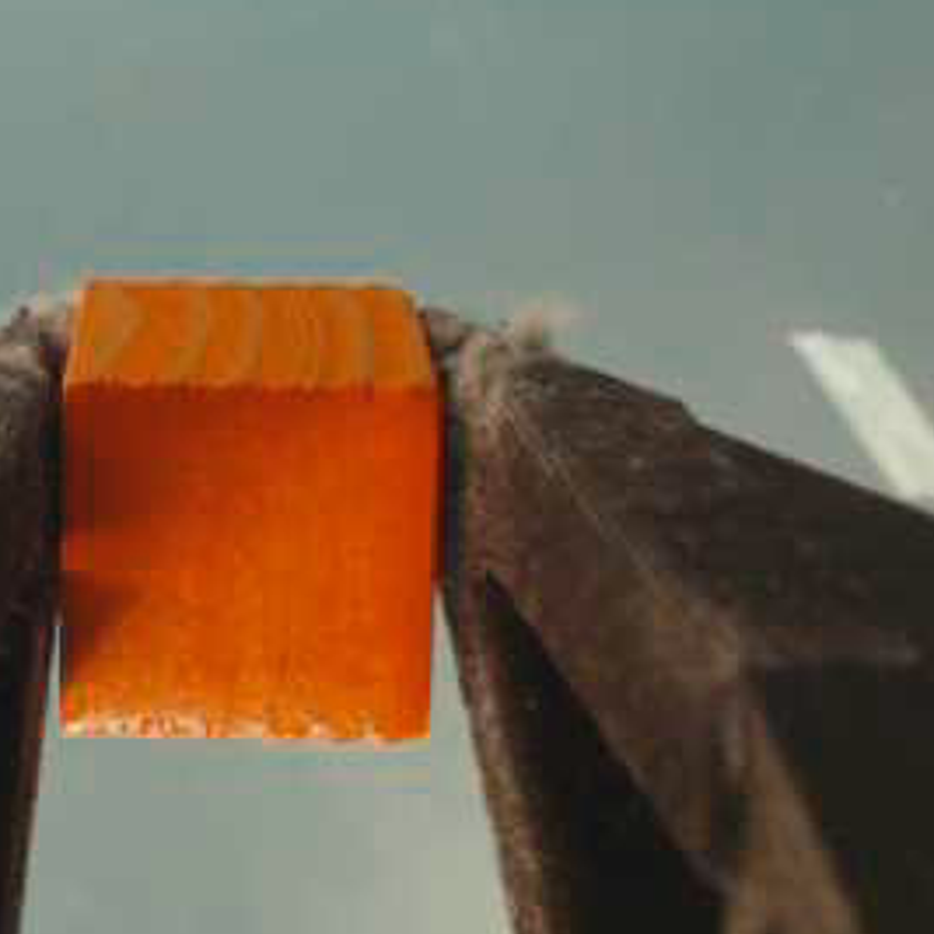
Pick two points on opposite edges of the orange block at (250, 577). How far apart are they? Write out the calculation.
Real span ~ 2.8 cm
Endpoints: (247, 737), (257, 285)
Apparent span = sqrt((257 - 247)**2 + (737 - 285)**2) = 452 px
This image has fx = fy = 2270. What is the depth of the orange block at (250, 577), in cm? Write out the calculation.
Distance from the camera = focal length * real span / apparent span = 2270 * 2.8 / 452 = 14.1 cm
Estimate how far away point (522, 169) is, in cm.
45.6
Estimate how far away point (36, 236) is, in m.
0.478
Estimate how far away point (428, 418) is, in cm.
13.1
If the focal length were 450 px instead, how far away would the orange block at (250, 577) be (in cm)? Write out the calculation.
Distance from the camera = focal length * real span / apparent span = 450 * 2.8 / 452 = 2.8 cm
